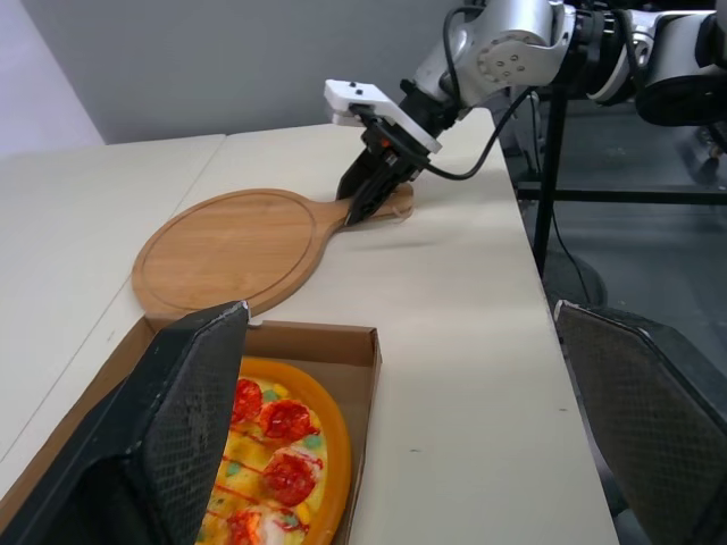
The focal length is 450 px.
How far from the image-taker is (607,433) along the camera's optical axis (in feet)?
0.271

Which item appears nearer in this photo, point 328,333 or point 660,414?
point 660,414

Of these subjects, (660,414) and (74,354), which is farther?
(74,354)

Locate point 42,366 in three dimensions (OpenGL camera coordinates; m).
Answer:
(-0.268, -0.076, -0.368)

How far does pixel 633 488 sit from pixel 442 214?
39.7cm

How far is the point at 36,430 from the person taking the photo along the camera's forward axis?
0.318 metres

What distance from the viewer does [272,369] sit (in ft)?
1.016

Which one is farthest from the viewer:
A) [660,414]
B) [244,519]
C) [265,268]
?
[265,268]

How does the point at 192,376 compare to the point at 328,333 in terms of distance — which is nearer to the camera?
the point at 192,376

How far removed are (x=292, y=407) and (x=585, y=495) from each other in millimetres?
176

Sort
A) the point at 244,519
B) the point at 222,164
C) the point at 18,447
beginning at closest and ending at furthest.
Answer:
the point at 244,519 → the point at 18,447 → the point at 222,164

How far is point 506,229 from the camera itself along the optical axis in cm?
42.7

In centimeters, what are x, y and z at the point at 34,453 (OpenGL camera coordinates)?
(-22.6, -12.3, -30.4)

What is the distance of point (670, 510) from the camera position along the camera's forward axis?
0.218 ft

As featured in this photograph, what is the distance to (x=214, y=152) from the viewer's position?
661mm

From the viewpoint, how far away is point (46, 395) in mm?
343

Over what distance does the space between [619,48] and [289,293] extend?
0.325 m

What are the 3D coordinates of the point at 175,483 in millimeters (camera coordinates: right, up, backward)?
(-27, -30, -64)

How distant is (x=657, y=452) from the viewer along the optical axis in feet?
0.226

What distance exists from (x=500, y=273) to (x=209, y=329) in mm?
337

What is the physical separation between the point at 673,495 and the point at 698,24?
36.5cm

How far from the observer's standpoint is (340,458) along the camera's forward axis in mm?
257

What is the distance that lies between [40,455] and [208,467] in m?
0.283
